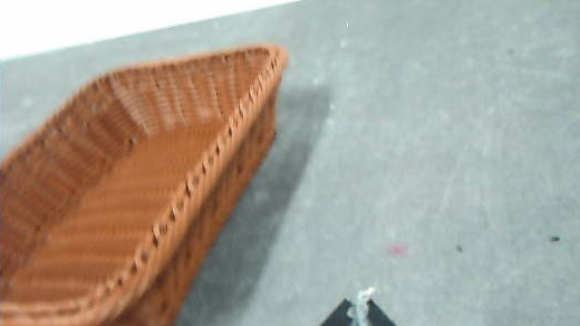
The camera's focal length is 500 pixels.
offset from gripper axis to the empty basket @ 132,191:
Left: 18.4 centimeters, down: 5.7 centimeters
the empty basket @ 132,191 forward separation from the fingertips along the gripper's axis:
26.6 centimeters
